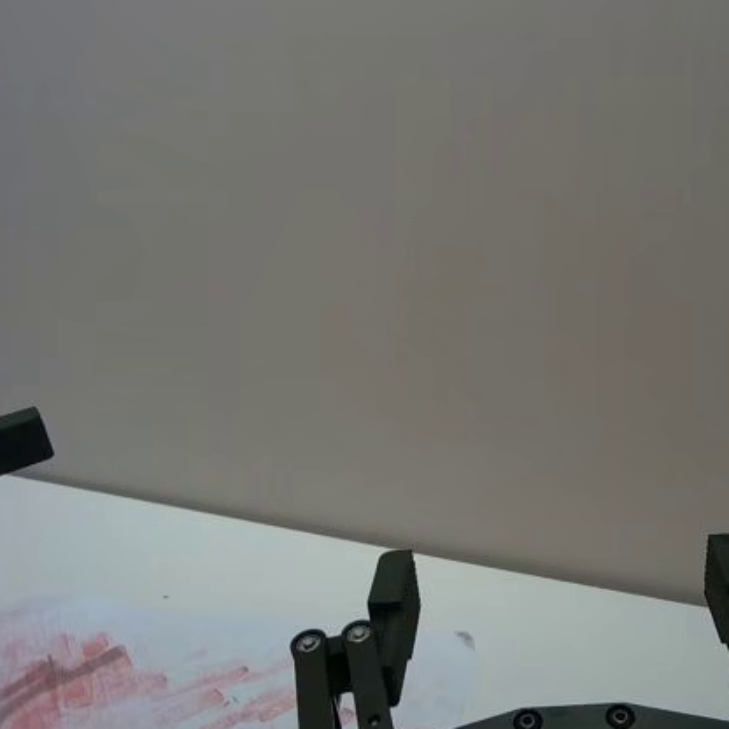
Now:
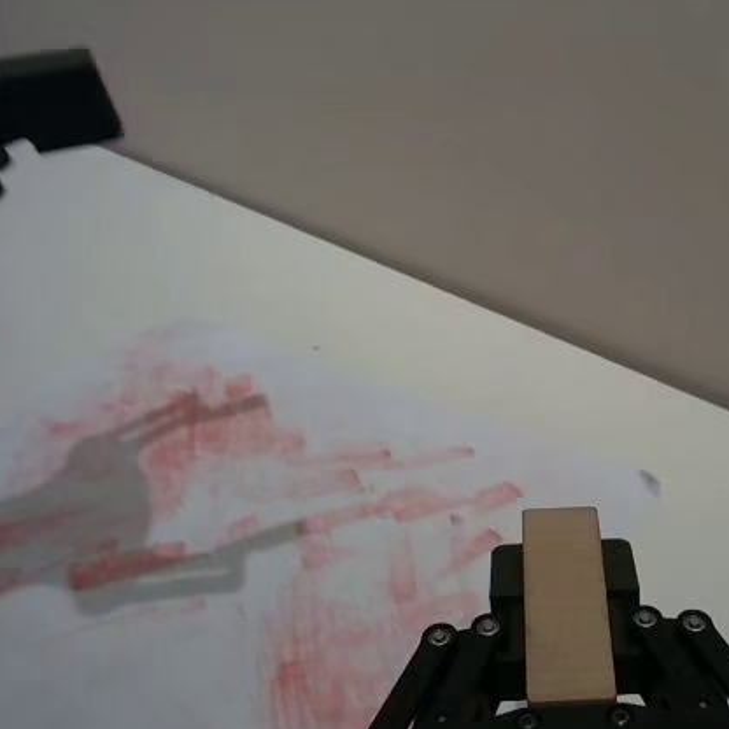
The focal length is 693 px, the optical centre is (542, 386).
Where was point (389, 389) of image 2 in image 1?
[239, 617]
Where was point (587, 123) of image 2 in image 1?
[372, 382]
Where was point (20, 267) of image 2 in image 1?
out of view
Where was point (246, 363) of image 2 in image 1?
[99, 623]
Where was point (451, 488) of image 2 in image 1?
hidden
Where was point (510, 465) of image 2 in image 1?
hidden
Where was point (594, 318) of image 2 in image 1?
[405, 523]
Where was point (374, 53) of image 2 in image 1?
[197, 351]
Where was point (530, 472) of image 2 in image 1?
hidden
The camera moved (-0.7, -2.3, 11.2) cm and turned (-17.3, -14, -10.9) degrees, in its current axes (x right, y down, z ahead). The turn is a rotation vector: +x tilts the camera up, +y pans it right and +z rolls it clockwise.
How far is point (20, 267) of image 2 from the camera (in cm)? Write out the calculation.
In image 1: out of view, so can't triangulate
Depth by eye ≈ 41.8 cm
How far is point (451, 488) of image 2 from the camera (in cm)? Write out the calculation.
In image 1: hidden, so can't triangulate
Depth by eye ≈ 31.4 cm
